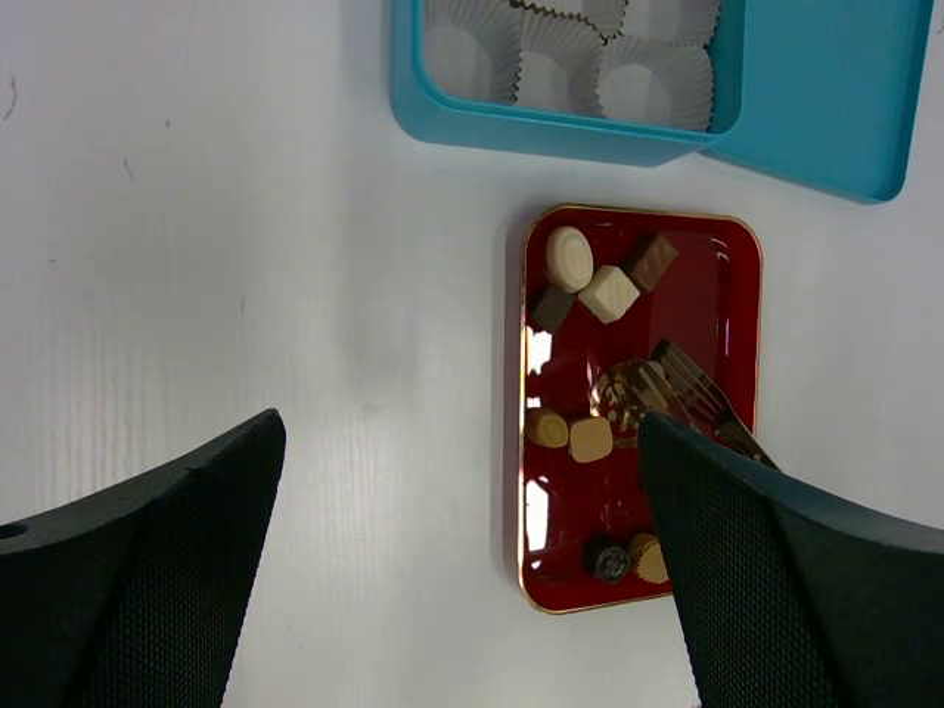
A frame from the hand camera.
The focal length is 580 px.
### Suppose the lid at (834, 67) was the goal and the gripper had been traveling to the right as the camera sees it. Has it stopped short or overshot?
Stopped short

### To tow the red tray at (702, 306) closer to the centre of the photo, which side of it should the rope be tied to, right or left?
Left

### Which side of the lid is its near side to the gripper, right or left, as the camera sees it?
Left

